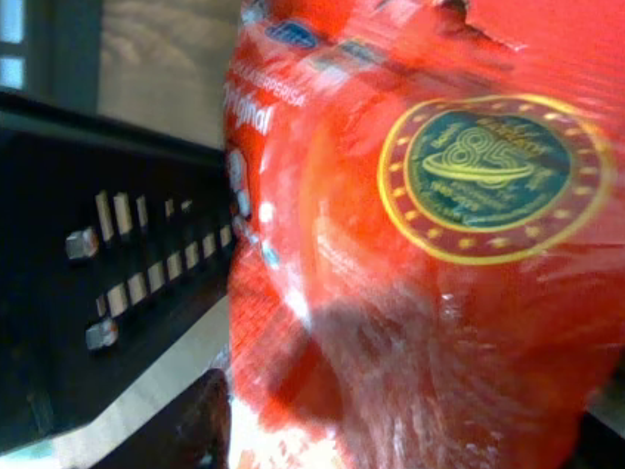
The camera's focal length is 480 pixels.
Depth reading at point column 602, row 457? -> 0.058m
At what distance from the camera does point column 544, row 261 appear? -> 0.064m
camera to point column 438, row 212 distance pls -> 0.074m
